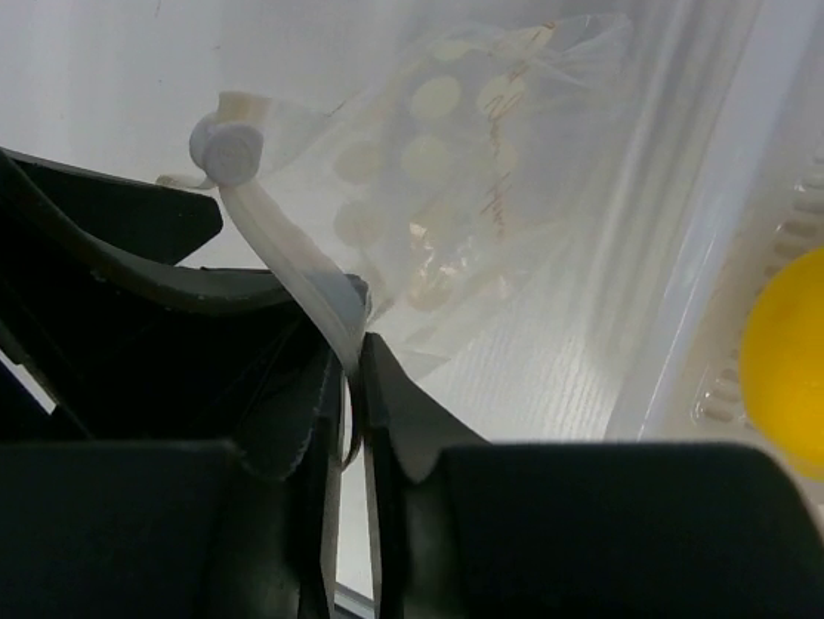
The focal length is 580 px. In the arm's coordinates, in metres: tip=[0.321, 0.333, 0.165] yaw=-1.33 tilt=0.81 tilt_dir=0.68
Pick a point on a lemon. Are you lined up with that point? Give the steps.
Lemon: pixel (783, 341)
Going straight down, the gripper lands at: (478, 264)
Error right in the image: about 0.115 m
Error up in the image: about -0.013 m
Image right, in the arm's axes = (cos(yaw), sin(yaw)) = (cos(-1.33), sin(-1.33)) = (0.238, -0.971)
Image up, in the arm's axes = (-sin(yaw), cos(yaw)) = (0.971, 0.238)
Move = error right * image right + error up * image up = 0.115 * (0.238, -0.971) + (-0.013) * (0.971, 0.238) = (0.015, -0.115) m
Target = tip + move = (0.321, 0.333) + (0.015, -0.115) = (0.336, 0.218) m
Distance to move = sqrt(0.015^2 + (-0.115)^2) = 0.116 m
Lined up (within 0.02 m)? 0.116 >= 0.02, so no
